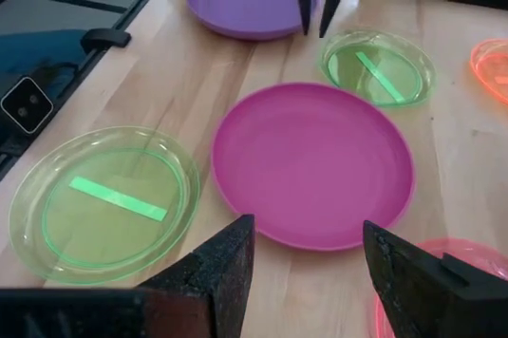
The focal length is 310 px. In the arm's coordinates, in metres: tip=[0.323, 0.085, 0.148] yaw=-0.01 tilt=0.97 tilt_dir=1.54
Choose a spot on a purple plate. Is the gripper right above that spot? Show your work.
Purple plate: pixel (245, 19)
Going straight down, the gripper lands at: (281, 312)
Offset right in the image ≈ -0.049 m
Offset up in the image ≈ 0.388 m
Image right, in the arm's axes = (cos(yaw), sin(yaw)) = (cos(-0.01), sin(-0.01)) = (1.000, -0.010)
Image up, in the arm's axes = (-sin(yaw), cos(yaw)) = (0.010, 1.000)
Move = offset right × image right + offset up × image up = -0.049 × (1.000, -0.010) + 0.388 × (0.010, 1.000) = (-0.045, 0.388) m
Target = tip + move = (0.323, 0.085) + (-0.045, 0.388) = (0.278, 0.473) m
Length of the move = √((-0.045)² + 0.388²) = 0.391 m
Lined up (within 0.02 m)? 0.391 ≥ 0.02, so no
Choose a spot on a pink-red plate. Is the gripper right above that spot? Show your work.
Pink-red plate: pixel (312, 162)
Going straight down, the gripper lands at: (281, 312)
Offset right in the image ≈ 0.033 m
Offset up in the image ≈ 0.138 m
Image right, in the arm's axes = (cos(yaw), sin(yaw)) = (cos(-0.01), sin(-0.01)) = (1.000, -0.010)
Image up, in the arm's axes = (-sin(yaw), cos(yaw)) = (0.010, 1.000)
Move = offset right × image right + offset up × image up = 0.033 × (1.000, -0.010) + 0.138 × (0.010, 1.000) = (0.034, 0.138) m
Target = tip + move = (0.323, 0.085) + (0.034, 0.138) = (0.357, 0.223) m
Length of the move = √(0.034² + 0.138²) = 0.142 m
Lined up (within 0.02 m)? 0.142 ≥ 0.02, so no
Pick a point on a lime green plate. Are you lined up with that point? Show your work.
Lime green plate: pixel (107, 196)
Going straight down, the gripper lands at: (281, 312)
Offset right in the image ≈ -0.160 m
Offset up in the image ≈ 0.096 m
Image right, in the arm's axes = (cos(yaw), sin(yaw)) = (cos(-0.01), sin(-0.01)) = (1.000, -0.010)
Image up, in the arm's axes = (-sin(yaw), cos(yaw)) = (0.010, 1.000)
Move = offset right × image right + offset up × image up = -0.160 × (1.000, -0.010) + 0.096 × (0.010, 1.000) = (-0.159, 0.098) m
Target = tip + move = (0.323, 0.085) + (-0.159, 0.098) = (0.164, 0.183) m
Length of the move = √((-0.159)² + 0.098²) = 0.187 m
Lined up (within 0.02 m)? 0.187 ≥ 0.02, so no
